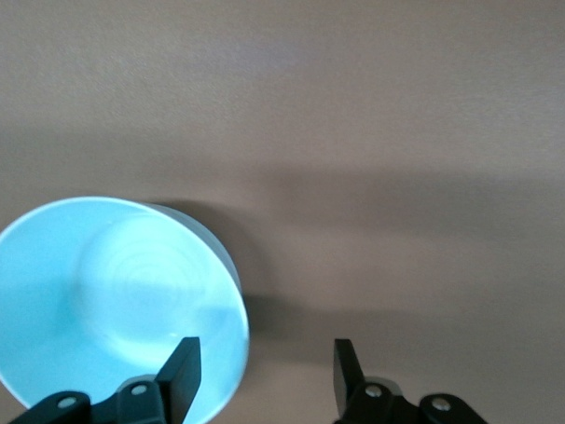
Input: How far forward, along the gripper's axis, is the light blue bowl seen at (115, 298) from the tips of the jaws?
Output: Something like 3.3 cm.
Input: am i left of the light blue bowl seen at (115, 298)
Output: No.
